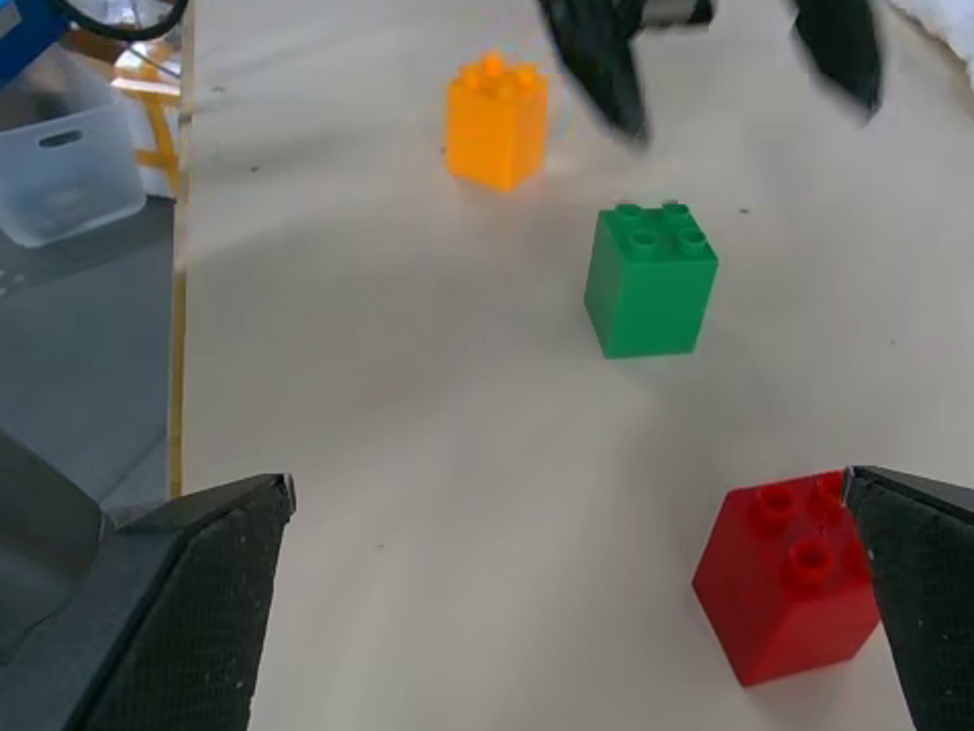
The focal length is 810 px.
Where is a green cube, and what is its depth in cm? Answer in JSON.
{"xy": [654, 268], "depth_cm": 23.9}
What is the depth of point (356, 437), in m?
0.230
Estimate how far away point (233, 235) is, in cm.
29.1
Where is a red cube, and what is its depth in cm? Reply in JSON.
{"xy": [781, 585], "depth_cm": 16.4}
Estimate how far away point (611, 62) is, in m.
0.221
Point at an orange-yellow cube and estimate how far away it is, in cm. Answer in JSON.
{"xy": [495, 96], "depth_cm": 30.5}
